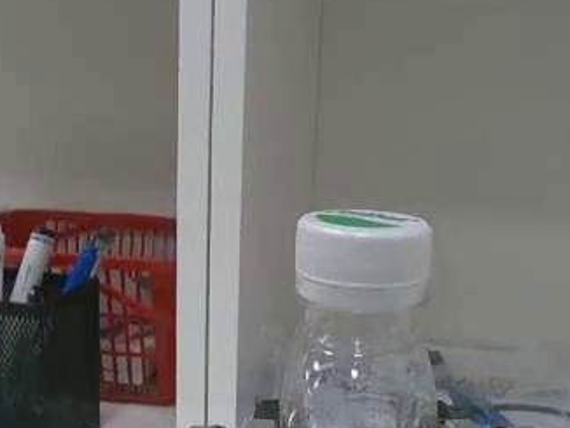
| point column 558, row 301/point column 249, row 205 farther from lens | point column 558, row 301 |
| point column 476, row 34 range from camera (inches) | 22.6 |
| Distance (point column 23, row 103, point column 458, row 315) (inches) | 17.9 |
